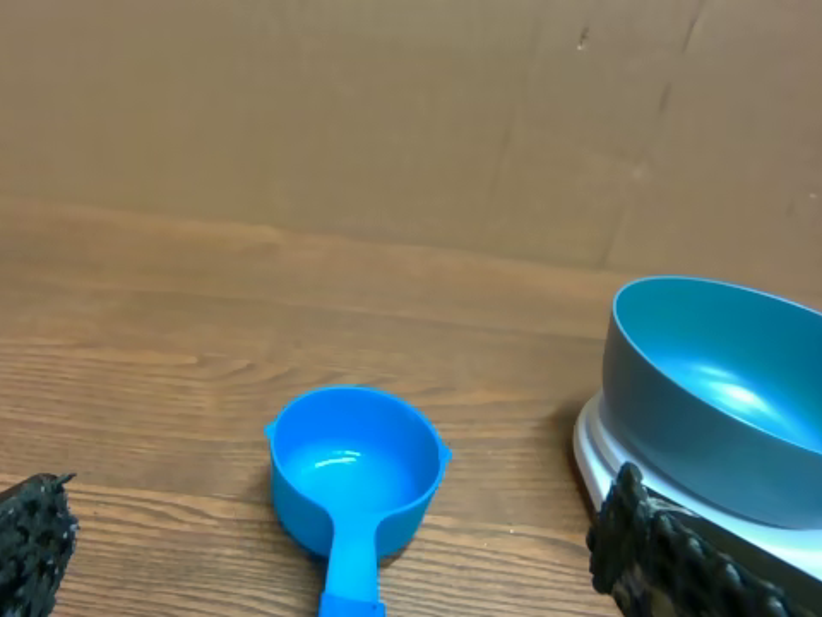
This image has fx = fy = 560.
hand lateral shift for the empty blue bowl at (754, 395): right 26.5 cm
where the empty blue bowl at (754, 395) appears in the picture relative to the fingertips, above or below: above
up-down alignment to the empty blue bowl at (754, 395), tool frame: down 13.4 cm
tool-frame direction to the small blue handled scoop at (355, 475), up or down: down
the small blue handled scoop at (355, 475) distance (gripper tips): 22.9 cm
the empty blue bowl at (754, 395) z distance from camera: 35.6 cm
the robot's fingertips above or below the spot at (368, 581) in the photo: above
